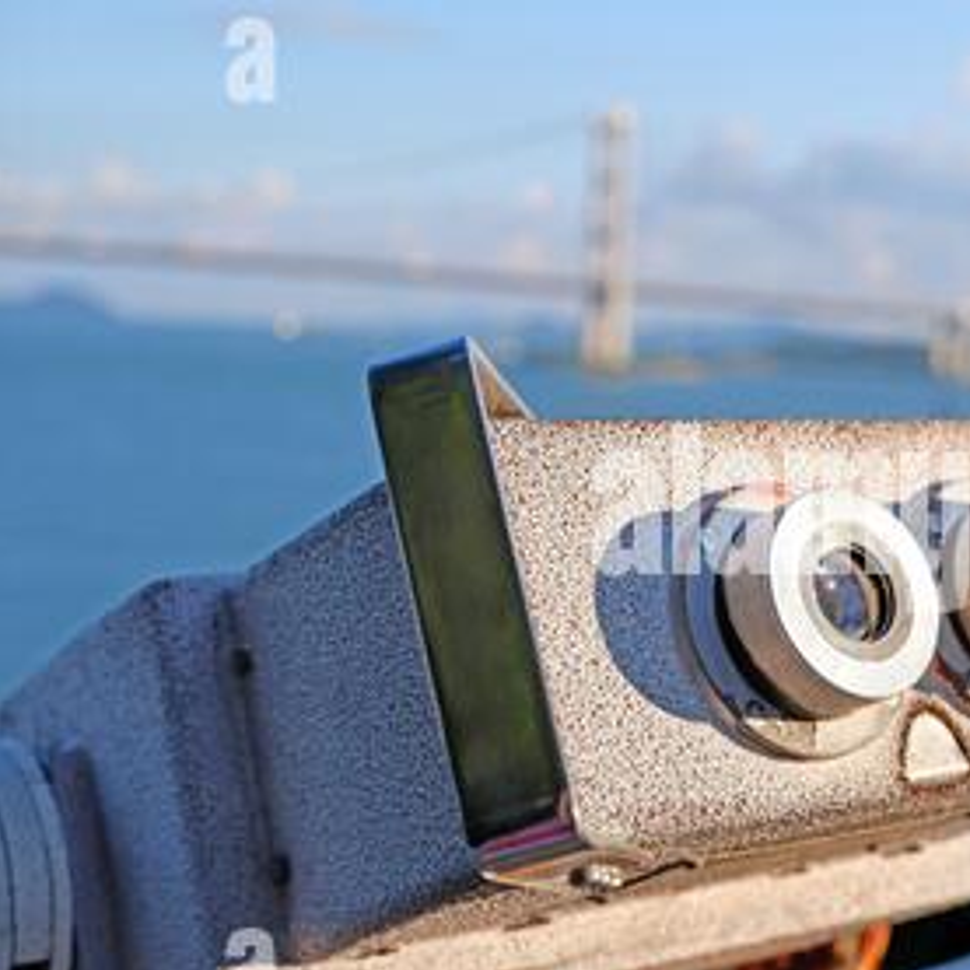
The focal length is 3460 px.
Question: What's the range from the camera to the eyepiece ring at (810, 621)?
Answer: 83.3 cm

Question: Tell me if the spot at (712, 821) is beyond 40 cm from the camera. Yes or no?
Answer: yes

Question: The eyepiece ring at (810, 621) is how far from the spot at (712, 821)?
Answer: 5.4 cm

